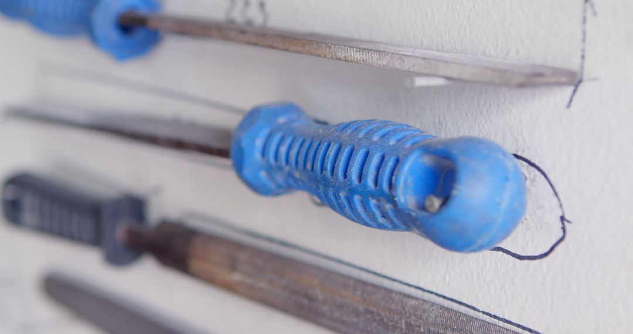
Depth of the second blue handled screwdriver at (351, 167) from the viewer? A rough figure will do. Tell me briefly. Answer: The camera is separated from the second blue handled screwdriver at (351, 167) by 12 in.
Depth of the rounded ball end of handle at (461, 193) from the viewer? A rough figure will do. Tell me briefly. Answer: The camera is separated from the rounded ball end of handle at (461, 193) by 11 in.
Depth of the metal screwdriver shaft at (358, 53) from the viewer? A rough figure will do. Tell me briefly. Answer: The camera is separated from the metal screwdriver shaft at (358, 53) by 12 in.
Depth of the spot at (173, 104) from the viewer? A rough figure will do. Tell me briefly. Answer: The camera is separated from the spot at (173, 104) by 18 in.
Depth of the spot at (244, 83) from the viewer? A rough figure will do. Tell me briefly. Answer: The camera is separated from the spot at (244, 83) by 16 in.
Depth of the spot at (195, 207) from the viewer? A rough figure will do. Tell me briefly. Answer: The camera is separated from the spot at (195, 207) by 18 in.
